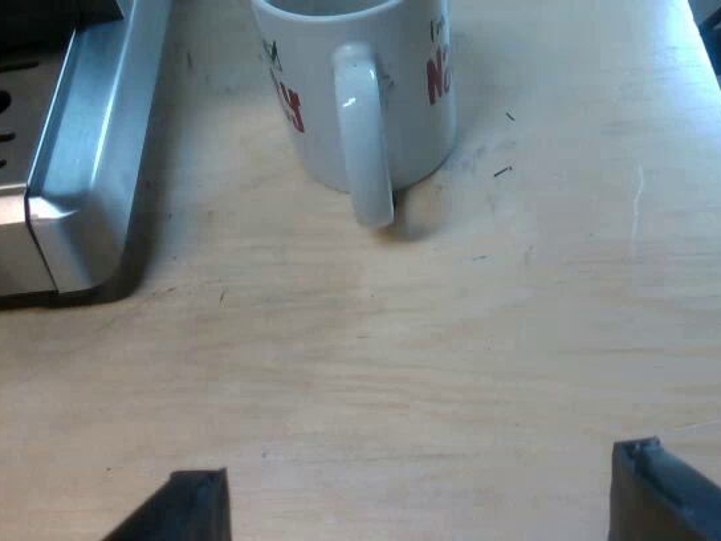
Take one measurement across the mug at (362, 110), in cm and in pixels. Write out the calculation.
Physical size ≈ 7.7 cm
Endpoints: (285, 116), (454, 104)
Size in the image = sqrt((454 - 285)^2 + (116 - 104)^2) = 169 px
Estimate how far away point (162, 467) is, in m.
0.31
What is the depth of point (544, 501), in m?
0.29
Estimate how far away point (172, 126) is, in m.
0.42
